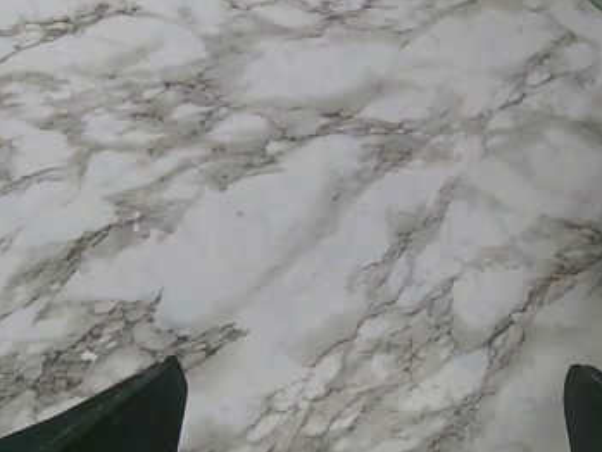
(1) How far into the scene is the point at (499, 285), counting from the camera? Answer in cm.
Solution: About 47.6 cm
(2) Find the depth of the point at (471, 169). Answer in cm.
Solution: About 51.6 cm
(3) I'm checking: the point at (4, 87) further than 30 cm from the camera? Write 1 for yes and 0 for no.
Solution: 1
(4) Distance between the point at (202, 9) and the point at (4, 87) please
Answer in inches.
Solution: About 5.9 in
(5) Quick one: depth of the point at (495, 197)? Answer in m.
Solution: About 0.509 m
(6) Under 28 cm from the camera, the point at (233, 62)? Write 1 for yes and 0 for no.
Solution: 0
